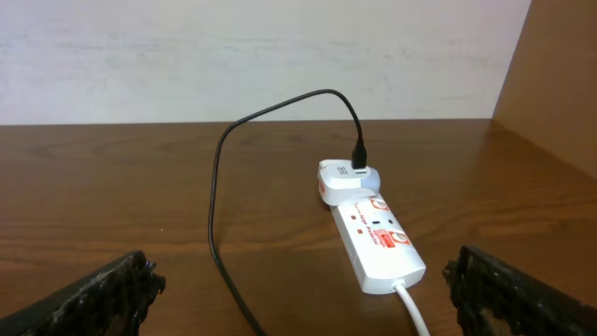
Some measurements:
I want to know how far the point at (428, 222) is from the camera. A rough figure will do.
38 cm
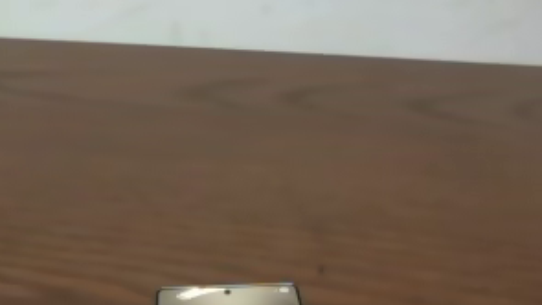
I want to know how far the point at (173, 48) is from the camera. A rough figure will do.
61 cm
